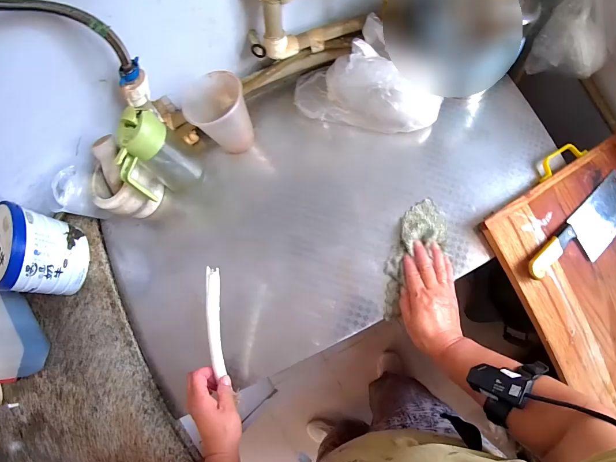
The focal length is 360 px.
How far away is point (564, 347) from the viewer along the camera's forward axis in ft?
1.413

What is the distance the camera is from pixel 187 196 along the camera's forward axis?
606mm

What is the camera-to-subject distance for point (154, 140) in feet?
1.419

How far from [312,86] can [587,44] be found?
0.476 m

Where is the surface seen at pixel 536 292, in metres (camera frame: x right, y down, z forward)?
(0.339, 0.092, 0.447)

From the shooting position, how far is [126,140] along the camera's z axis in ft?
1.359

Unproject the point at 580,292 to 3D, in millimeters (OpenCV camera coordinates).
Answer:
(429, 96, 437)

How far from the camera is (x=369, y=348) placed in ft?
3.923

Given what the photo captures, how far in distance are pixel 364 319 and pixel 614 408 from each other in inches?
20.02

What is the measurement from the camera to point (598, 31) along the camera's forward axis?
366 mm

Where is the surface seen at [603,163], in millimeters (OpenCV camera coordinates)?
(509, -132, 457)

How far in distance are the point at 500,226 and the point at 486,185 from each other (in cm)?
8.1

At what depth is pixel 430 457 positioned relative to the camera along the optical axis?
0.235 metres

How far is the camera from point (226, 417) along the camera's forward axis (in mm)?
398

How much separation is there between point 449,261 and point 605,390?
0.389m

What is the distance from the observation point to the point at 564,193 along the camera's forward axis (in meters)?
0.458
